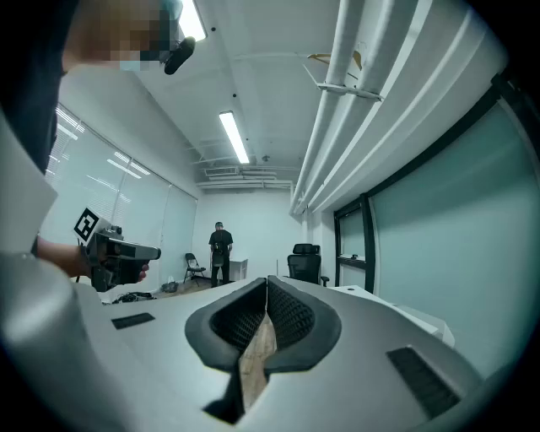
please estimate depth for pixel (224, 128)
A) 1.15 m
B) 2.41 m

B) 2.41 m

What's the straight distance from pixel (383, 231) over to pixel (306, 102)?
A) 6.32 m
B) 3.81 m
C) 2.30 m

C) 2.30 m

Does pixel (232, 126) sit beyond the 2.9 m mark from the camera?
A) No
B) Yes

A) No

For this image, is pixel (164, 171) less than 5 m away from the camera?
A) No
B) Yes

B) Yes

